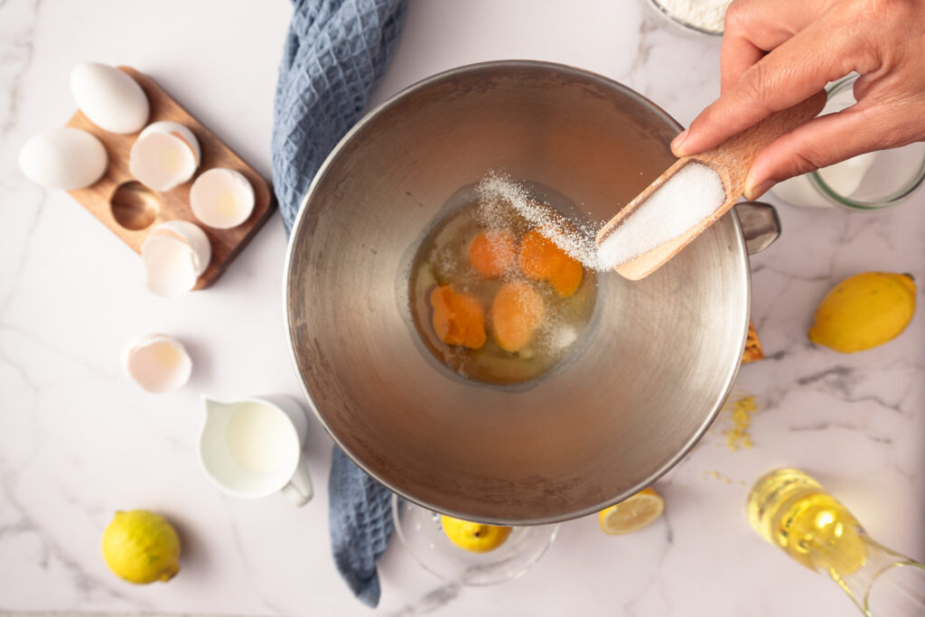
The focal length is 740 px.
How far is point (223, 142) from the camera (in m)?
0.484
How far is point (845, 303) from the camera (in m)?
0.453
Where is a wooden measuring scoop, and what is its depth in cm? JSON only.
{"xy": [727, 171], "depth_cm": 36.1}
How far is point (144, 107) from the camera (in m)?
0.475
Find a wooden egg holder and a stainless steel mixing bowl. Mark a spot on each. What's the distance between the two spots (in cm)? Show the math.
Wooden egg holder: pixel (171, 203), depth ≈ 48.3 cm
Stainless steel mixing bowl: pixel (559, 413), depth ≈ 45.2 cm
Offset in the image plane ≈ 28.1 cm
Depth offset = 48.3 - 45.2 = 3.1 cm
Straight-line distance = √(offset in the image plane² + depth offset²) = √(28.1² + 3.1²) = 28.3 cm
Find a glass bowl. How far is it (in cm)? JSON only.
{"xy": [464, 562], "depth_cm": 49.8}
